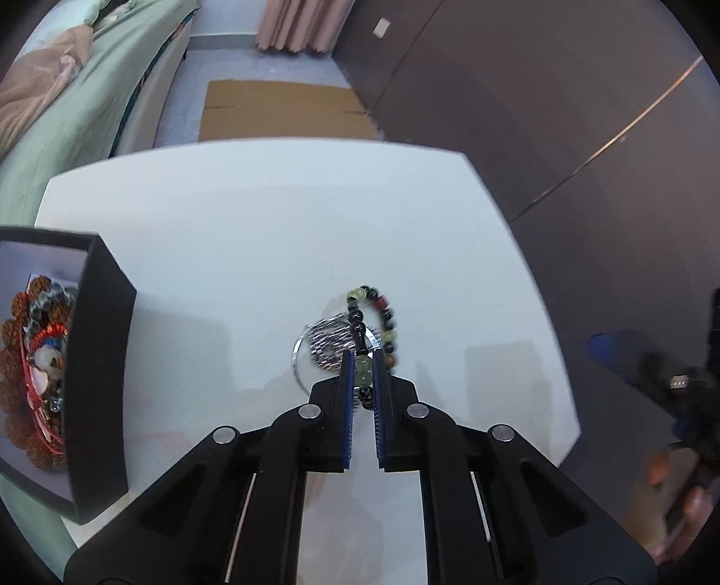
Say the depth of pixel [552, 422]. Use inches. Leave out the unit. 7.7
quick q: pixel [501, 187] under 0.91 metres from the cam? yes
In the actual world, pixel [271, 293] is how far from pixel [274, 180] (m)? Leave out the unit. 0.088
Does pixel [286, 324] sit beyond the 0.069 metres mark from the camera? yes
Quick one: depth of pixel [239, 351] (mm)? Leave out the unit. 135
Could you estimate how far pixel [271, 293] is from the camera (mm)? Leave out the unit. 154
